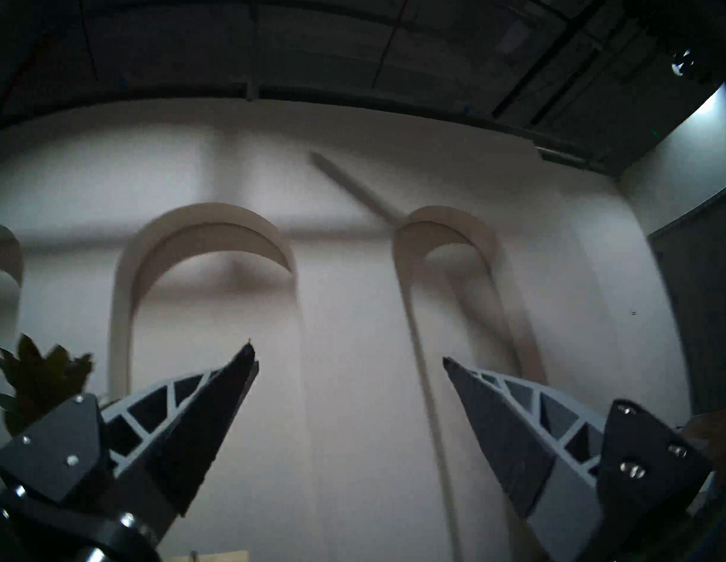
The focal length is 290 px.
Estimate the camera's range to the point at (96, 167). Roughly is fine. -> It's about 122 centimeters away.
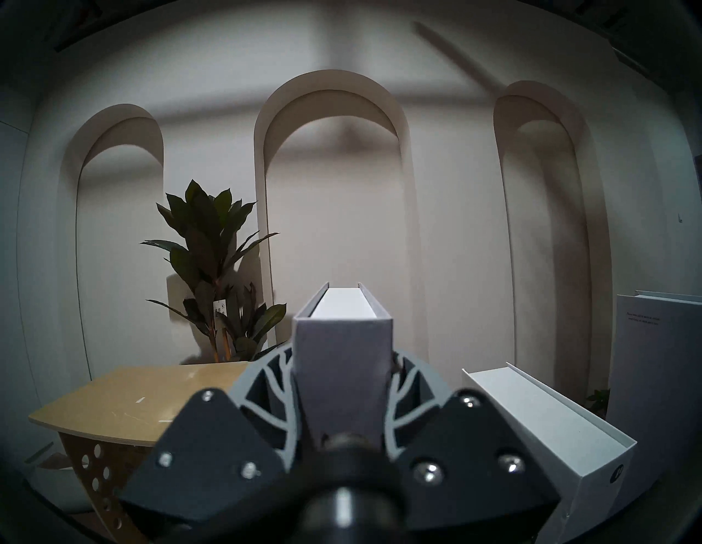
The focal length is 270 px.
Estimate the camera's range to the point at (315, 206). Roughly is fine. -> It's about 149 centimeters away.
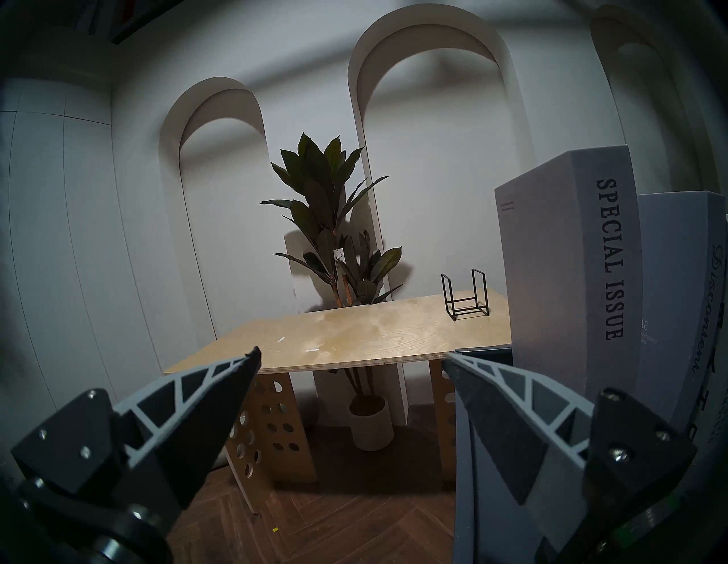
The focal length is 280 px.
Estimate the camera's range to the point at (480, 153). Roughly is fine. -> It's about 138 centimeters away.
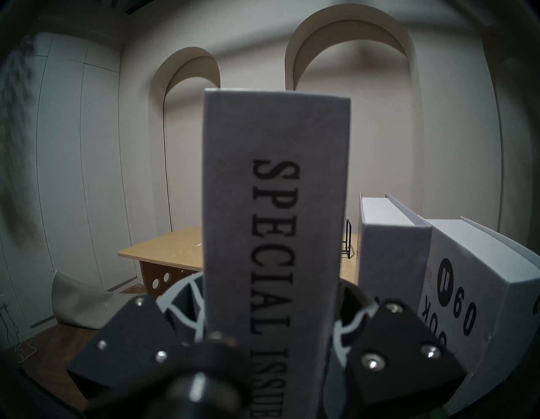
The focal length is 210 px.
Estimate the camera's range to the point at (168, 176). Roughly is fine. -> It's about 196 centimeters away.
